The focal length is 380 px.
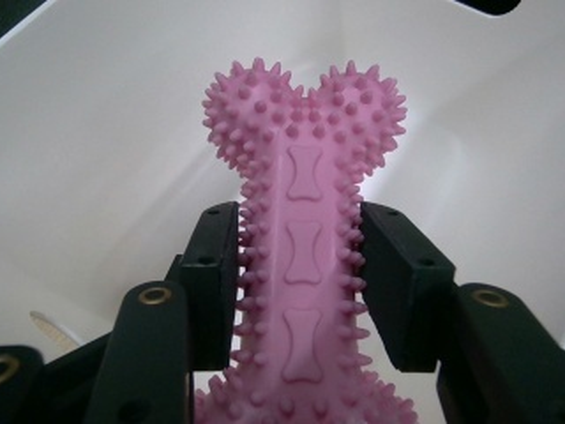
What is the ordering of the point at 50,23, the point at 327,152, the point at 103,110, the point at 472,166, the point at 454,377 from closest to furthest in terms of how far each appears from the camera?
1. the point at 454,377
2. the point at 327,152
3. the point at 50,23
4. the point at 103,110
5. the point at 472,166

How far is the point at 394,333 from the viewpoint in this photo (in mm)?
78

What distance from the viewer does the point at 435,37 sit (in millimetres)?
241

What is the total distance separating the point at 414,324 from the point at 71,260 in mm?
175

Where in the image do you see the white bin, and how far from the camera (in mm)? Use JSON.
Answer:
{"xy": [64, 177], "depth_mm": 168}

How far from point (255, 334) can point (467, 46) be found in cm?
23.1

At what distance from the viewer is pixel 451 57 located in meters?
0.24

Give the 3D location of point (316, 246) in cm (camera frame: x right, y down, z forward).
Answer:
(0.7, 0.7, 8.1)

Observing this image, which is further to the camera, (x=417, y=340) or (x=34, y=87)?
(x=34, y=87)

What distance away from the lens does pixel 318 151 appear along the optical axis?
8.7cm

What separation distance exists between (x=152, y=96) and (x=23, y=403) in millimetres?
173

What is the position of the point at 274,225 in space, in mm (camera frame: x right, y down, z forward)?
(-2, 3, 82)

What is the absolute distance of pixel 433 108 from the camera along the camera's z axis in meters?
0.28

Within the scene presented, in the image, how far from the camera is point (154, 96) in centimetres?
19.6

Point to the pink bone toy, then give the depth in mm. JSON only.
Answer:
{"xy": [302, 265], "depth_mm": 79}

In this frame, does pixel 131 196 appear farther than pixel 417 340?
Yes

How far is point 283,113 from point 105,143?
128mm

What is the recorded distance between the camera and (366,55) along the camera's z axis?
0.28m

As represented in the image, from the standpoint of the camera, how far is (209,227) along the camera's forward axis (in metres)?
0.08
